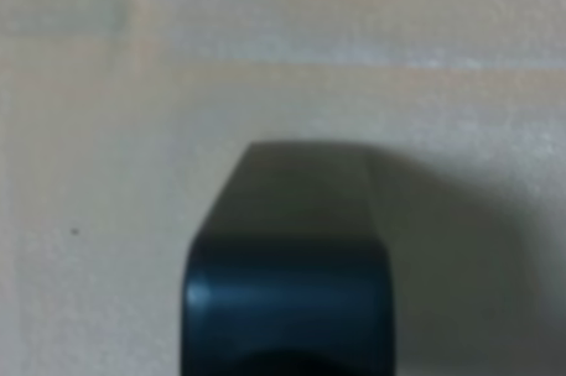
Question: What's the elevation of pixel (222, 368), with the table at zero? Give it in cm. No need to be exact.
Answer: ~10 cm

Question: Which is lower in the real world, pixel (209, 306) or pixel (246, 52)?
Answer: pixel (246, 52)

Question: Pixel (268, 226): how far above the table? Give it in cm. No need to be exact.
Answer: ~9 cm

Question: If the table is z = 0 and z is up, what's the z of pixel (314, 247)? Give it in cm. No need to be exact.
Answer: ~9 cm

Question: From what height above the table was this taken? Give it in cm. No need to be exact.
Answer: ~21 cm

